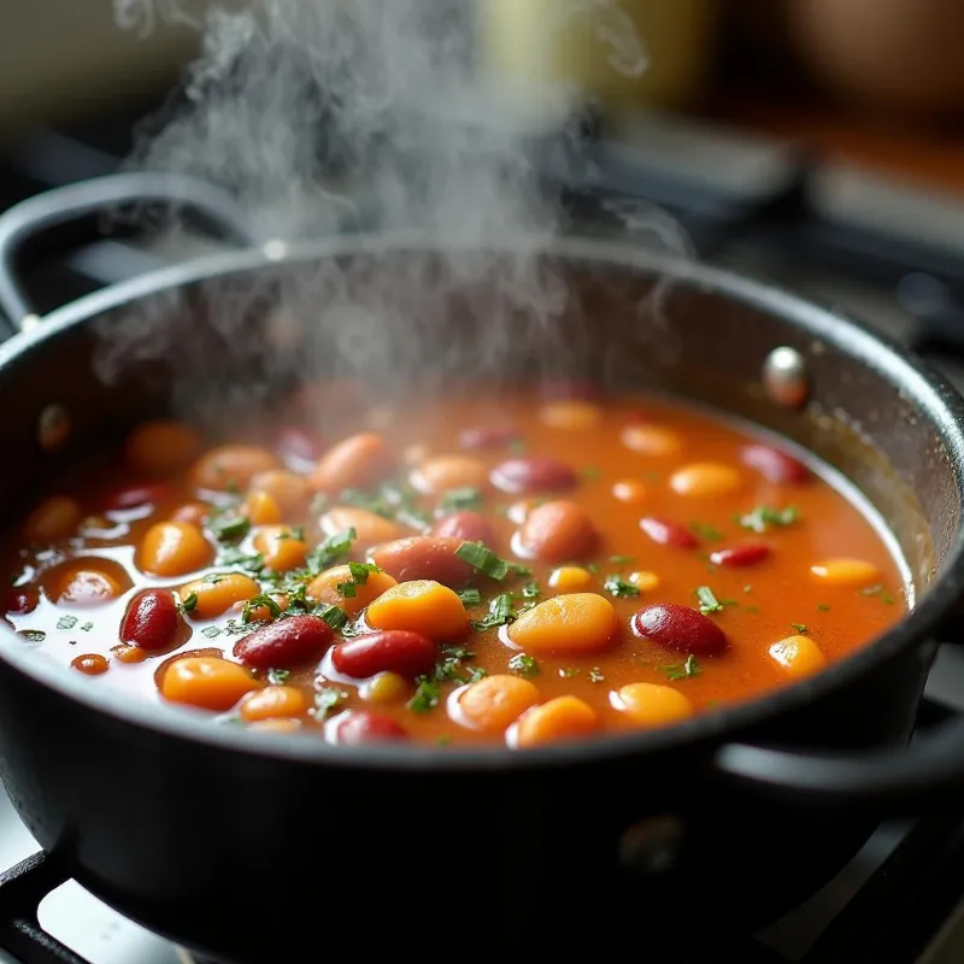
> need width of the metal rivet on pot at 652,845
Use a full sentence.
To fit around the metal rivet on pot at 652,845, the fingers should spread 1.1 cm.
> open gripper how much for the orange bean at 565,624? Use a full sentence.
The estimated width of the orange bean at 565,624 is 1.2 cm.
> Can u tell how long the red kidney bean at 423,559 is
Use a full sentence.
The maximum extent of the red kidney bean at 423,559 is roughly 2.2 cm.
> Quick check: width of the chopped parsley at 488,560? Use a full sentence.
The span of the chopped parsley at 488,560 from edge to edge is 0.5 cm.
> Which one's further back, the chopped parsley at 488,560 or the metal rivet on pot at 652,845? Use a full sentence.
In this photo, of the chopped parsley at 488,560 and the metal rivet on pot at 652,845, the more distant one is the chopped parsley.
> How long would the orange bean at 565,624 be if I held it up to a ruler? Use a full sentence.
From one end to the other, the orange bean at 565,624 is roughly 2.2 cm.
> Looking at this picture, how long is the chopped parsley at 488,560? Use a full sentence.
The true length of the chopped parsley at 488,560, not its pixel size, is 1.6 cm.
